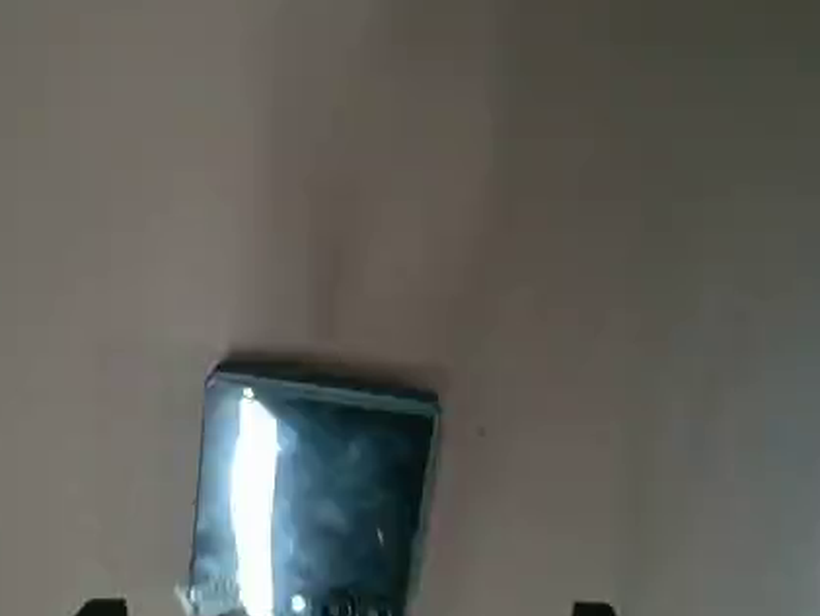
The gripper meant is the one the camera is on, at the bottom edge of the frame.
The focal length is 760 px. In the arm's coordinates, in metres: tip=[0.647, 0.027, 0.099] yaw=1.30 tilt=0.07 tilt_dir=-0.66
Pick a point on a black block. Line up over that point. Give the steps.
Black block: pixel (314, 501)
Spot straight below the gripper: (380, 477)
Gap right in the image ≈ -0.021 m
Gap up in the image ≈ -0.009 m
Image right, in the arm's axes = (cos(yaw), sin(yaw)) = (cos(1.30), sin(1.30)) = (0.267, 0.964)
Image up, in the arm's axes = (-sin(yaw), cos(yaw)) = (-0.964, 0.267)
Move = gap right × image right + gap up × image up = -0.021 × (0.267, 0.964) + (-0.009) × (-0.964, 0.267) = (0.003, -0.023) m
Goal = tip + move = (0.647, 0.027) + (0.003, -0.023) = (0.650, 0.004) m
Length of the move = √(0.003² + (-0.023)²) = 0.023 m
Lined up before moving (within 0.02 m)? 0.023 ≥ 0.02, so no
